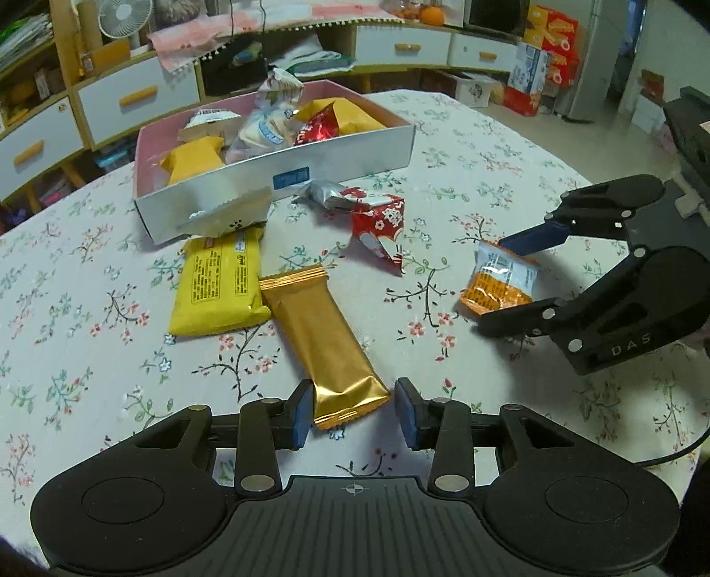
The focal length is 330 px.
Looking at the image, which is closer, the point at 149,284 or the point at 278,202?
the point at 149,284

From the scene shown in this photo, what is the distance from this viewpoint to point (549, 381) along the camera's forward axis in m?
0.167

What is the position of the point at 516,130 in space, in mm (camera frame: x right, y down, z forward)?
(723, -792, 1215)

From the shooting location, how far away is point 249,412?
9.1 cm

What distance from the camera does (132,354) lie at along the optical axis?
17.6 cm

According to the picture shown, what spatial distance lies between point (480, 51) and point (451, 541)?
66.40 inches

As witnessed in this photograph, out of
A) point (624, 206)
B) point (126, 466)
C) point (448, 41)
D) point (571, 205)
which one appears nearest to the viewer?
point (126, 466)

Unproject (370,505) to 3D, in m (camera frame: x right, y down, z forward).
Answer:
(0.003, 0.038, 0.055)

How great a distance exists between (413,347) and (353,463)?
7.1 cm

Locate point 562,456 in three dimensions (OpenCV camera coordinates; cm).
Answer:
(4.8, 3.5, 6.1)

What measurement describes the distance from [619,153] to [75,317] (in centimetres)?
227.6

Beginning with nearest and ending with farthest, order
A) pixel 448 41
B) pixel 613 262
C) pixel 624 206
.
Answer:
pixel 624 206
pixel 613 262
pixel 448 41

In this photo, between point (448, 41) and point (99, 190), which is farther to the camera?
point (448, 41)

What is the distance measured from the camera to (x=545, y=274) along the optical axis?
223 millimetres

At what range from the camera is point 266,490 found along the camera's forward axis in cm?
5.8

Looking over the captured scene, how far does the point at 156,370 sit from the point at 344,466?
123mm

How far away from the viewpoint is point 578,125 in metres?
1.474

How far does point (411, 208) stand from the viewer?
26.0cm

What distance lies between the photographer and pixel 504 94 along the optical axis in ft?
4.454

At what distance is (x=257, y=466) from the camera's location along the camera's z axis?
0.067 m

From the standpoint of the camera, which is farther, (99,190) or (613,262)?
(99,190)

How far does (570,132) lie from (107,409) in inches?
81.17

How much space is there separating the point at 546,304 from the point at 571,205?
0.097m
